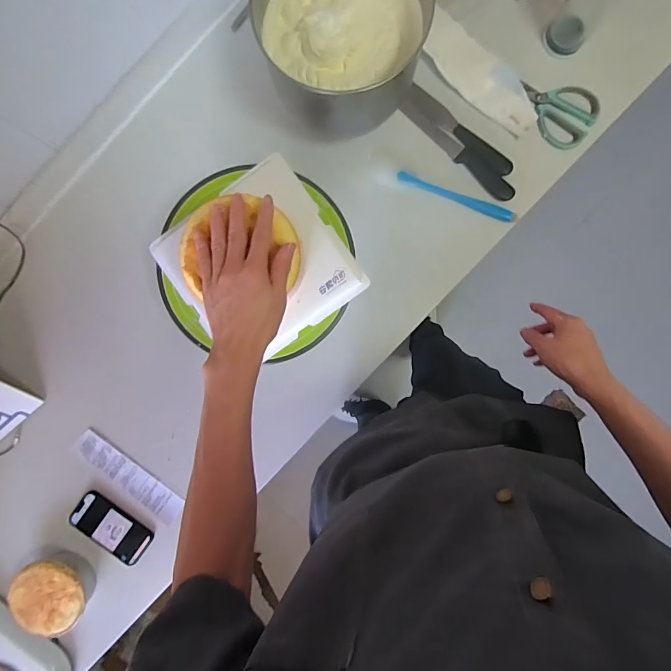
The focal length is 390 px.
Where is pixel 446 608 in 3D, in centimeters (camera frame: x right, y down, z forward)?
(6.5, 15.9, 22.6)

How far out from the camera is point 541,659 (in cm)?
18.3

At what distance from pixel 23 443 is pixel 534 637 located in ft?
2.82

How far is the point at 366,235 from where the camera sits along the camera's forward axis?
0.72 m

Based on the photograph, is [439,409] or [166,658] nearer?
[166,658]

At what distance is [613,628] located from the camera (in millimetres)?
192

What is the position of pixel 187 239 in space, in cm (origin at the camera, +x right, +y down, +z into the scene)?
(-17.9, -11.6, 47.0)

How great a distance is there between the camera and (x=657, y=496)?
1.303 feet

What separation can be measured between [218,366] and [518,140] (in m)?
0.63

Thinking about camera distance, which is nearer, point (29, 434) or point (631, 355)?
point (29, 434)

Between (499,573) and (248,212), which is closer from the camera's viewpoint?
(499,573)

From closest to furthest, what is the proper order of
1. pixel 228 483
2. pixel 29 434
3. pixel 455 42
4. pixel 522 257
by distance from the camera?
1. pixel 228 483
2. pixel 455 42
3. pixel 29 434
4. pixel 522 257

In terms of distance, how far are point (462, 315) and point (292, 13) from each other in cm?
151.6

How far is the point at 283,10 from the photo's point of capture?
0.55 meters

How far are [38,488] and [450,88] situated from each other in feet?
3.41

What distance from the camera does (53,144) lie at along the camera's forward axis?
0.66 metres

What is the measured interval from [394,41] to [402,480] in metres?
0.58

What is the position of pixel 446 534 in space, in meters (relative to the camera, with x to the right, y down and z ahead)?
(0.083, 0.149, 0.290)

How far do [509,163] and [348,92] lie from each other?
1.032 feet

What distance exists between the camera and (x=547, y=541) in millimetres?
257

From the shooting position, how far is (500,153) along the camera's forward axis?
26.61 inches

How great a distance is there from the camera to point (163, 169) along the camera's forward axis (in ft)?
2.33

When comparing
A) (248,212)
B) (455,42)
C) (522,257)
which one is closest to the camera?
(248,212)
